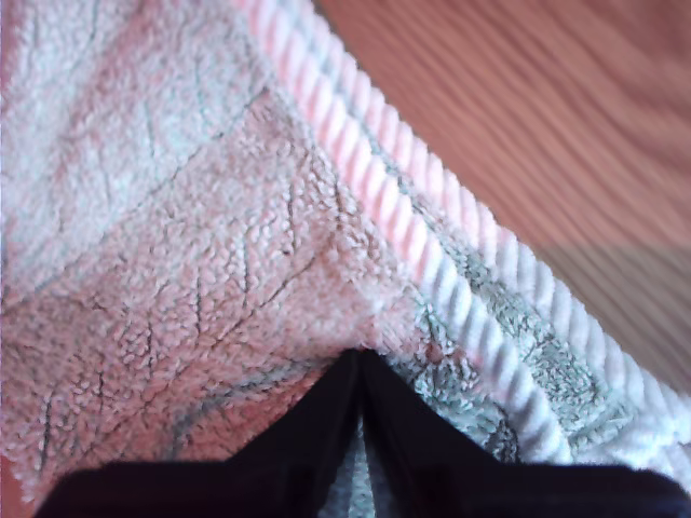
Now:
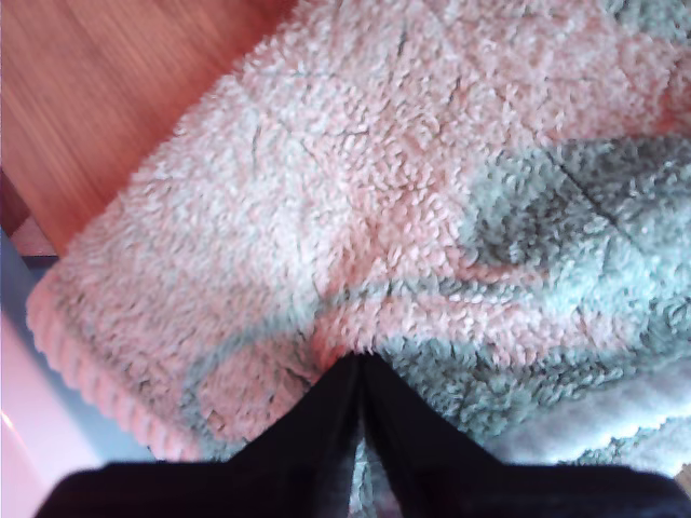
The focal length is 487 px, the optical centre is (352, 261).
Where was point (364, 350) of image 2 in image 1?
moved
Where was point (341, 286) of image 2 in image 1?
out of view
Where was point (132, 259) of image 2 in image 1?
out of view
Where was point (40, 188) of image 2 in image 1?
out of view
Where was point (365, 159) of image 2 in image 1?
out of view
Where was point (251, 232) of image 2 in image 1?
out of view
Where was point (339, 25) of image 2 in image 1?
out of view
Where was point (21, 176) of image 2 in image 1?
out of view
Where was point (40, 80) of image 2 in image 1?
out of view
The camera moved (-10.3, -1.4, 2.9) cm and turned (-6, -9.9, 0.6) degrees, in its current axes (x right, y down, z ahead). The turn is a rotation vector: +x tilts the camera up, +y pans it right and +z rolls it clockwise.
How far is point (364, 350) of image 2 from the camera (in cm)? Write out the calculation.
Match in image 1: it moved, so can't triangulate
Depth ≈ 12.0 cm
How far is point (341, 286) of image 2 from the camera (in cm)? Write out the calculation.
Match in image 1: out of view, so can't triangulate
Depth ≈ 12.2 cm
